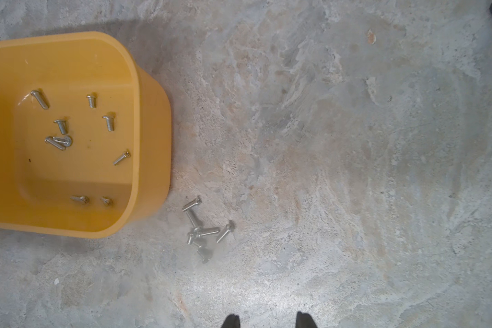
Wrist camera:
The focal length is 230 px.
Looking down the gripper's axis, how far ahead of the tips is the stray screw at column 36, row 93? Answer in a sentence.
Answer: The approach depth from the fingertips to the stray screw at column 36, row 93 is about 9.4 inches.
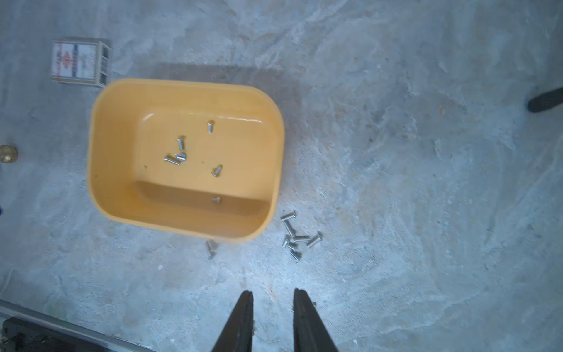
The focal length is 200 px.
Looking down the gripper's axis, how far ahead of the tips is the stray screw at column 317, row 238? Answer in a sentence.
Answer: The approach depth from the fingertips to the stray screw at column 317, row 238 is about 6.0 inches.
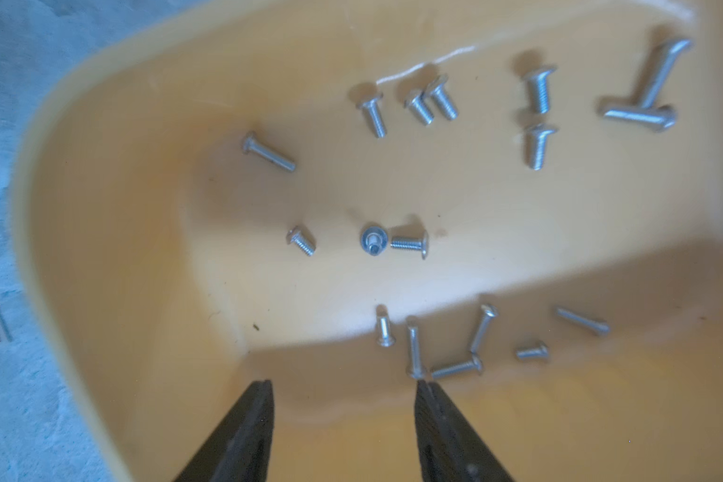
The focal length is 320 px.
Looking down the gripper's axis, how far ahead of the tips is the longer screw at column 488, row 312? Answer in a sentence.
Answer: The approach depth from the fingertips to the longer screw at column 488, row 312 is about 1.7 inches.
